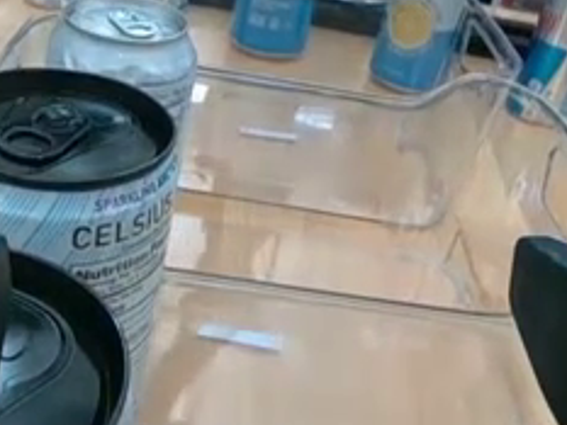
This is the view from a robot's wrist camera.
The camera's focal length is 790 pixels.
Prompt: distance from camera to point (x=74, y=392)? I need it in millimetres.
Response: 112 mm

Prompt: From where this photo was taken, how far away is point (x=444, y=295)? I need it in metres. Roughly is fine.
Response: 0.44 m

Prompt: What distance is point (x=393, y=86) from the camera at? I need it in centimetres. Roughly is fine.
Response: 67 cm

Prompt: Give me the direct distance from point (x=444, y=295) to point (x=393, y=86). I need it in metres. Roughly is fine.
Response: 0.27 m

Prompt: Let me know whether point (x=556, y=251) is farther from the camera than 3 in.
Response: yes

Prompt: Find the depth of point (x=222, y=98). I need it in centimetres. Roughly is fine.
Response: 49 cm

